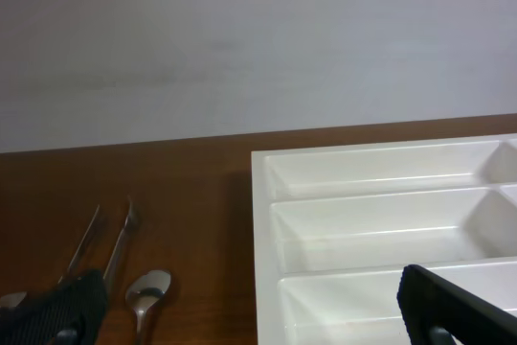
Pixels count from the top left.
How far ahead of the fingertips is the spoon seen at (148, 288), measured along the gripper's pointing direction? (in centimeters)
15.3
Relative to where the hand is now, is the spoon seen at (148, 288) left or right?
left
Quick one: in the hand's frame, is the spoon seen at (148, 288) up or down from the tool line, and how far? (in centimeters) Count up as positive.
-16.4
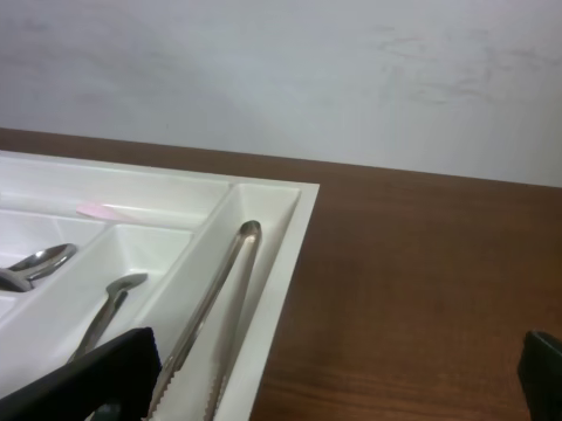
How far ahead of the fingertips is the pale metal utensil seen at (118, 288), measured along the gripper's pointing direction? (in centimeters)
20.7
Relative to where the hand is now, is the spoon seen at (12, 278) left or right?
left
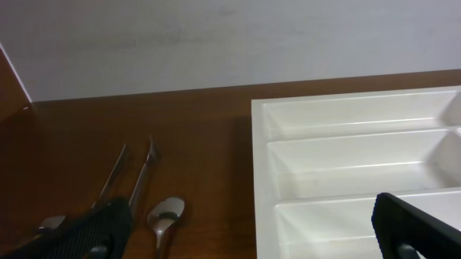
How far ahead of the fingertips is the spoon seen at (164, 215), measured along the gripper's pointing direction? (in centimeters)
14.7
Relative to where the hand is now, is the spoon seen at (164, 215) left or right?
left
